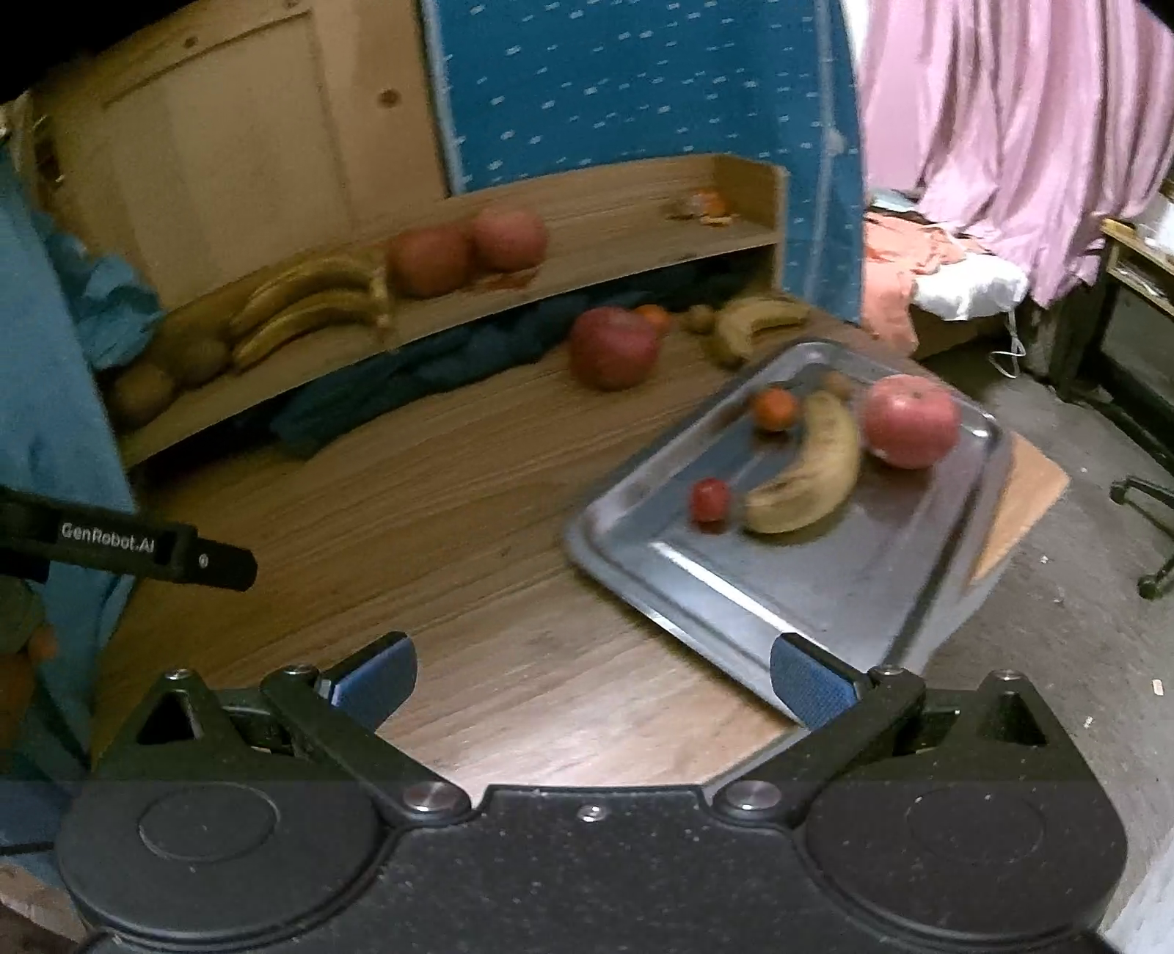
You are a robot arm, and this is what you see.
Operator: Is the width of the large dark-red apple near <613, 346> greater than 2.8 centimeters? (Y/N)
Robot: Y
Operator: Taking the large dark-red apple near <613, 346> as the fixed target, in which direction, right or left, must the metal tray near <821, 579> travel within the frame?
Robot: left
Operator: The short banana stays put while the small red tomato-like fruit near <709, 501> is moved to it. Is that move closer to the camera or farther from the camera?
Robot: farther
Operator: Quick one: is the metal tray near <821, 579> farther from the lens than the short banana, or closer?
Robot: closer
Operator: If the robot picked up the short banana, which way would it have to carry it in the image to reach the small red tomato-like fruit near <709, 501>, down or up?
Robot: down
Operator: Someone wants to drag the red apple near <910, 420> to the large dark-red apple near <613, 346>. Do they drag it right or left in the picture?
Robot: left
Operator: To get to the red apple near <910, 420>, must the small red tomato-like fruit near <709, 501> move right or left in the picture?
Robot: right
